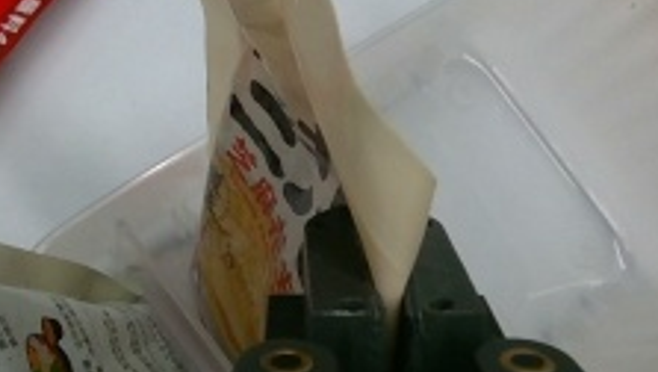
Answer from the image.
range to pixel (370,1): 28.9 centimeters.
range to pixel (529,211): 27.8 centimeters.
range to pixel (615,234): 28.3 centimeters.
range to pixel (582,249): 27.9 centimeters.
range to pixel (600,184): 28.1 centimeters.
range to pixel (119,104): 24.5 centimeters.
